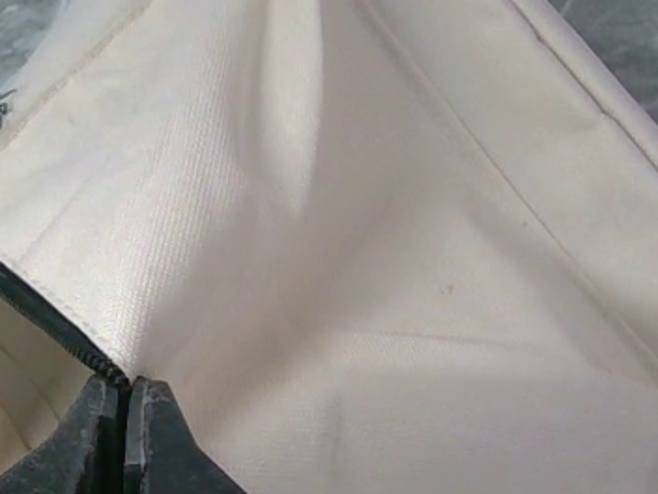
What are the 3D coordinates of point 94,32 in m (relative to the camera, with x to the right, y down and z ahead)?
(-0.069, -0.063, 0.232)

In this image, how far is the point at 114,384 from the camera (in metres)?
0.14

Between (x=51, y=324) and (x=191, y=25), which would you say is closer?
(x=51, y=324)

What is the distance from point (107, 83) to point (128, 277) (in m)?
0.08

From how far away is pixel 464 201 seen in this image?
263mm

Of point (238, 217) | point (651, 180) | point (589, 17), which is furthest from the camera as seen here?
point (589, 17)

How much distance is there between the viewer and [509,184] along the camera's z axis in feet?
0.90

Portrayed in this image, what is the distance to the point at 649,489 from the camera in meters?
0.24

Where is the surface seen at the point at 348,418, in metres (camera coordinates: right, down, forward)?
(0.004, 0.045, 0.218)

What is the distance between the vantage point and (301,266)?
220 mm

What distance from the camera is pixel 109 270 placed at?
16.7cm

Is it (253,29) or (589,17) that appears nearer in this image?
(253,29)

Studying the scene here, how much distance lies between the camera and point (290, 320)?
0.717ft

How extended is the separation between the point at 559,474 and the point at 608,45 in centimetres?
21.6

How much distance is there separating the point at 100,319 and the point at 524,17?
176mm

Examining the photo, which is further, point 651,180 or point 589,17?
point 589,17

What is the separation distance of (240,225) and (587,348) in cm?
11.7

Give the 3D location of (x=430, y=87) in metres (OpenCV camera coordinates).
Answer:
(0.030, -0.050, 0.272)

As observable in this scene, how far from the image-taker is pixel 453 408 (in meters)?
0.23

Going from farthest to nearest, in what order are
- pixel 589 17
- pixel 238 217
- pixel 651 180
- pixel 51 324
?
pixel 589 17
pixel 651 180
pixel 238 217
pixel 51 324

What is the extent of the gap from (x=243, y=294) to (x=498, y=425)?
0.269 feet

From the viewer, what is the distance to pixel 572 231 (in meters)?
0.27

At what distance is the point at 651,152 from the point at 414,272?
0.08 m
